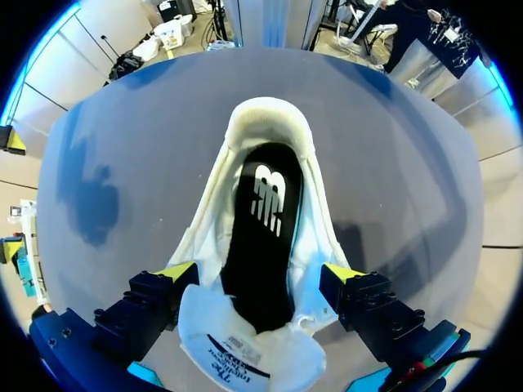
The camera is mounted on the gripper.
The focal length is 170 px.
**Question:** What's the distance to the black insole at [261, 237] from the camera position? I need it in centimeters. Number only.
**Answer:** 15.1

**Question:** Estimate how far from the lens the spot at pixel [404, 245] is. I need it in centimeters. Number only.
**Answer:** 18.6

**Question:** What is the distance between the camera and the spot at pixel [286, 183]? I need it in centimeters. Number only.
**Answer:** 14.8

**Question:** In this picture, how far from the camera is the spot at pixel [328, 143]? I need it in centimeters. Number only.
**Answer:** 20.1

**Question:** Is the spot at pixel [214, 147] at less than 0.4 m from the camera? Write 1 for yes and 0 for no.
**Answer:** 1

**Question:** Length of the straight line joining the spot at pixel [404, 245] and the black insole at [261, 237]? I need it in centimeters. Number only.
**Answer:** 22.0

